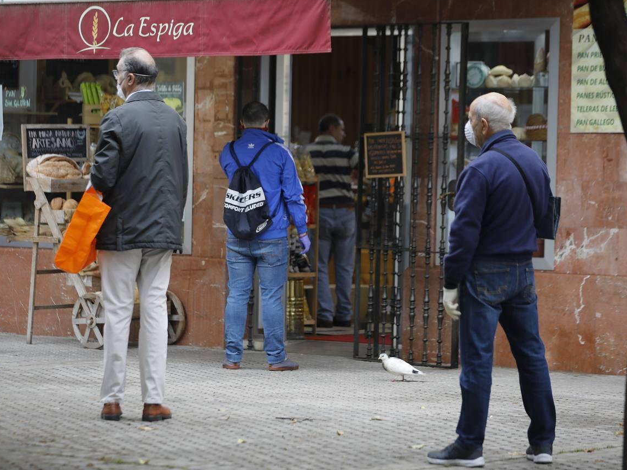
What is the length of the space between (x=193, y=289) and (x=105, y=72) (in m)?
2.36

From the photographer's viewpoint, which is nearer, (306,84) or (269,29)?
(269,29)

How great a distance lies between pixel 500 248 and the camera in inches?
413

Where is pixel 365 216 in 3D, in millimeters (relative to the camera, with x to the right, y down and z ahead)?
(572, -200, 24663)

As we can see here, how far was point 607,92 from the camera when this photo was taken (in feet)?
55.4

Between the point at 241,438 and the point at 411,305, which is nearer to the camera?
the point at 241,438

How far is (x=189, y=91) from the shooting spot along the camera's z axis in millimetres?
19070

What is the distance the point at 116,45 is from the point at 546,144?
3374mm

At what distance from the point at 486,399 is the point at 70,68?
10.4 metres

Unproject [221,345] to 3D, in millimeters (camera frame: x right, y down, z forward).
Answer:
(-775, 928, 18961)

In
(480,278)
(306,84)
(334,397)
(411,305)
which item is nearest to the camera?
(480,278)

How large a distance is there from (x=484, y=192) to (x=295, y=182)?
6.37 metres

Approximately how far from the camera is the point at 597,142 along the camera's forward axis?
16991mm

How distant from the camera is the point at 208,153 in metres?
18.9

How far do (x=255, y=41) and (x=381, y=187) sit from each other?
213cm

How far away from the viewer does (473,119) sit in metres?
11.1

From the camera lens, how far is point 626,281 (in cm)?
1680

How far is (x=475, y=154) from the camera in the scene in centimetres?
1795

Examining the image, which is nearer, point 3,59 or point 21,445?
point 21,445

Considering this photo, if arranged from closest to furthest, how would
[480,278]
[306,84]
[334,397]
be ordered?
[480,278] < [334,397] < [306,84]

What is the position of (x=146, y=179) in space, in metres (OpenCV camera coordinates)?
(-0.93, -0.31, 12.50)

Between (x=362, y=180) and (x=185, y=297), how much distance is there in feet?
7.19

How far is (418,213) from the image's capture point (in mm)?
17821
